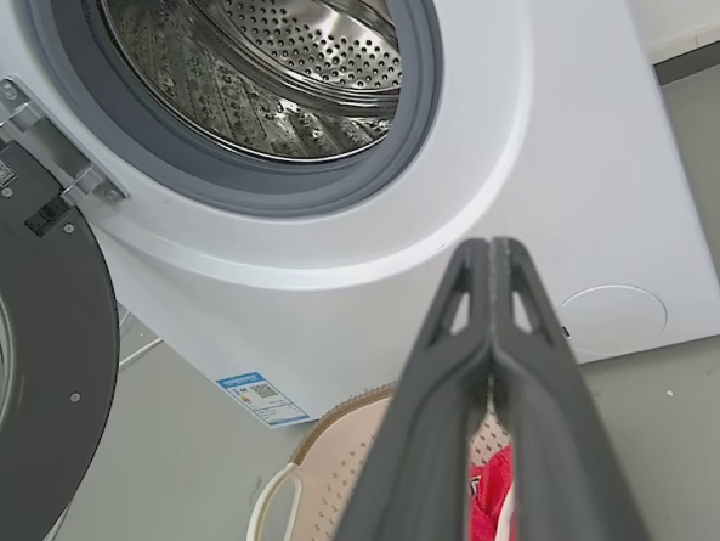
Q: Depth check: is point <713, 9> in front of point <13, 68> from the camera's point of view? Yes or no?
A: No.
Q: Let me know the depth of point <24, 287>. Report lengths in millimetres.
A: 573 mm.
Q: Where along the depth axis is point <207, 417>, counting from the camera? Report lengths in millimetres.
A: 1053 mm.
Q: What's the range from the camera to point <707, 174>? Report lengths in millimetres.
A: 772 mm.
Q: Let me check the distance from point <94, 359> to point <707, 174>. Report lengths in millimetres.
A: 775 mm.
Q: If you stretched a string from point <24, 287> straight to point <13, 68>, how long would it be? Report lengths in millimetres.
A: 190 mm.
